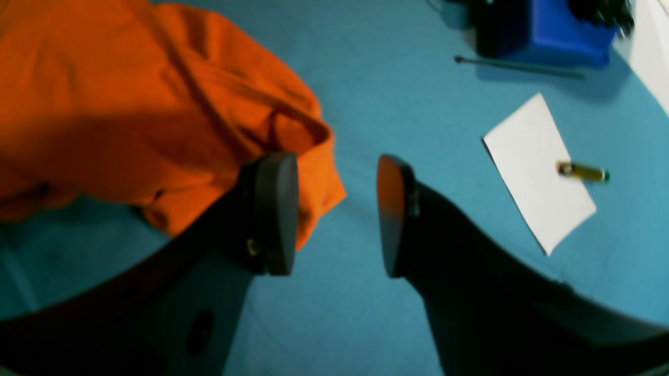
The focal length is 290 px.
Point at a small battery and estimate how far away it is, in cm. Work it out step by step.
Pixel: (582, 172)
Opposite edges: (556, 166), (609, 178)
Apparent size = √((609 − 556)² + (178 − 166)²) = 54 px
Physical size ≈ 5.4 cm
Depth = focal length × physical size ÷ apparent size = 290 × 5.4 ÷ 54 = 29.0 cm
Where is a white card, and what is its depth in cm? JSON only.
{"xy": [538, 168], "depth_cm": 27.3}
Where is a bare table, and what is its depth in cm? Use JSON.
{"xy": [398, 95], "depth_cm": 23.3}
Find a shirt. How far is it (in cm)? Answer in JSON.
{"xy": [130, 116], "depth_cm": 14.9}
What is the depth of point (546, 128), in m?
0.272
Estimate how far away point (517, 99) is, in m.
0.262
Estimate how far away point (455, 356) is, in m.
0.069
